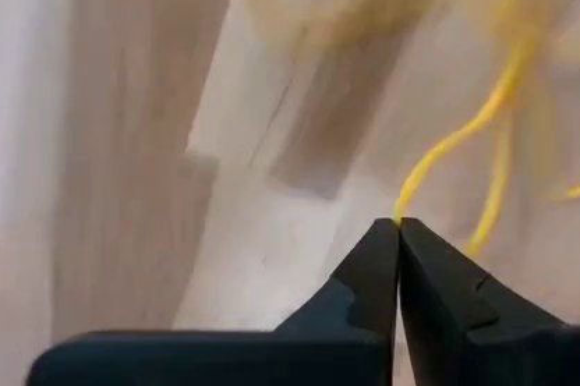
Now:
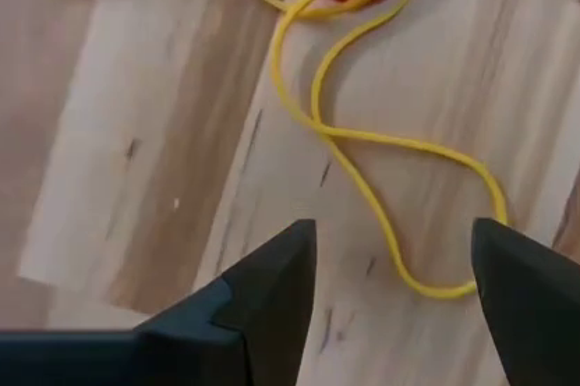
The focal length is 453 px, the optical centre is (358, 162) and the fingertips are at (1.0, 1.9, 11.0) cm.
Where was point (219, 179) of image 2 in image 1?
[388, 71]
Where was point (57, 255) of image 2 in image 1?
[227, 127]
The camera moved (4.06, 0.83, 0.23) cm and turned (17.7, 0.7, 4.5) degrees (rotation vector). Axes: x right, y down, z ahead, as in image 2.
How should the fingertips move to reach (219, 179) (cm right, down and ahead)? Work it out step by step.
In image 1: (388, 71)
Lens distortion: small
Corrected for the turn = (388, 71) rotated by (-17.7, -0.7, -4.5) degrees = (380, 210)
Disparity in x = 380 - 219 = 161 px
Pixels from centre = 380 - 358 = 22 px
Depth = (focal length * move right - pixels from centre * move ahead) / disparity = (453 * 4.06 - 22 * 0.23) / 161 = (1839.18 - 5.06) / 161 = 1834.12 / 161 = 11.4 cm
Right of the camera = (x - centre x) * depth / focal length = (219 - 358) * 11.4 / 453 = -3.5 cm
Down from the camera = (y - centre y) * depth / focal length = (179 - 162) * 11.4 / 453 = 0.4 cm
Offset = (right, down, depth) - fingertips = (-3.5, 0.4, 11.4) - (1.0, 1.9, 11.0) = (-4.5, -1.5, 0.4) cm
Between the fingers? maybe
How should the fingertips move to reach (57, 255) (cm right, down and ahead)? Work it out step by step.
In image 1: (227, 127)
Lens distortion: small
Corrected for the turn = (227, 127) rotated by (-17.7, -0.7, -4.5) degrees = (220, 280)
Disparity in x = 220 - 57 = 163 px
Pixels from centre = 220 - 358 = -138 px
Depth = (focal length * move right - pixels from centre * move ahead) / disparity = (453 * 4.06 - (-138) * 0.23) / 163 = (1839.18 - (-31.74)) / 163 = 1870.92 / 163 = 11.5 cm
Right of the camera = (x - centre x) * depth / focal length = (57 - 358) * 11.5 / 453 = -7.6 cm
Down from the camera = (y - centre y) * depth / focal length = (255 - 162) * 11.5 / 453 = 2.4 cm
Offset = (right, down, depth) - fingertips = (-7.6, 2.4, 11.5) - (1.0, 1.9, 11.0) = (-8.6, 0.5, 0.5) cm
Between the fingers? no
